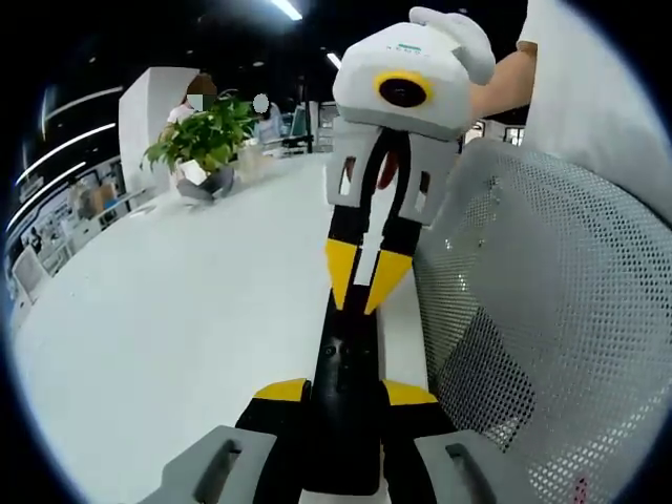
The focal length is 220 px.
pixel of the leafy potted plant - (x=205, y=142)
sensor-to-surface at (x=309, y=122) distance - 142 cm.
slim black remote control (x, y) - (x=345, y=389)
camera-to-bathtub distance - Not found.
